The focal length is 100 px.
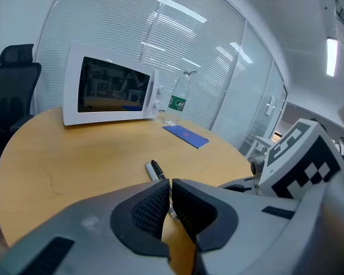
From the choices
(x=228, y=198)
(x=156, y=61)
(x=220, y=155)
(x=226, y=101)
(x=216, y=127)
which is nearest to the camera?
(x=228, y=198)

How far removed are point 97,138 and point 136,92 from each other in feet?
0.763

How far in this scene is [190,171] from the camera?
0.268 meters

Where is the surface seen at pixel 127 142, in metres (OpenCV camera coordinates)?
(-0.136, 0.017, 0.294)

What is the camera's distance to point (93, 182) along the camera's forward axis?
5.80 inches

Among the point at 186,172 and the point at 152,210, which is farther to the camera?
the point at 186,172

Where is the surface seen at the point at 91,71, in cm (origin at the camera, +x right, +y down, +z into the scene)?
(-22.8, -18.5, 20.6)

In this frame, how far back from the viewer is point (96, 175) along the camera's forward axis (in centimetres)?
16.3

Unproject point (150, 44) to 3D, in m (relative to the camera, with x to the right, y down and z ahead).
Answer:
(-0.181, -0.808, 0.676)

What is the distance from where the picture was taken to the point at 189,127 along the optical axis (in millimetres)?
663

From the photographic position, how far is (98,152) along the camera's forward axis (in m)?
0.214

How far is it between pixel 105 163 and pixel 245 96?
189.2 centimetres

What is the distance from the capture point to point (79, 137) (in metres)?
0.227

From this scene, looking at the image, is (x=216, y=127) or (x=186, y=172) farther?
(x=216, y=127)

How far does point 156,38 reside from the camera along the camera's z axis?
65.7 cm

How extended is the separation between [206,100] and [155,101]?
87.9cm

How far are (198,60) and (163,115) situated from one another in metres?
0.750

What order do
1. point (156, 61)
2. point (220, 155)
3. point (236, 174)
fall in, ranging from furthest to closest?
1. point (156, 61)
2. point (220, 155)
3. point (236, 174)

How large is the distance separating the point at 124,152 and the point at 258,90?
2238 millimetres

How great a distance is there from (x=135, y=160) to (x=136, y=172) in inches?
1.44

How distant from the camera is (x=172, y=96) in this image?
20.61 inches

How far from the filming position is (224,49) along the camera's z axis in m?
0.892

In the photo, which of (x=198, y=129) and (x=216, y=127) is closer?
(x=198, y=129)
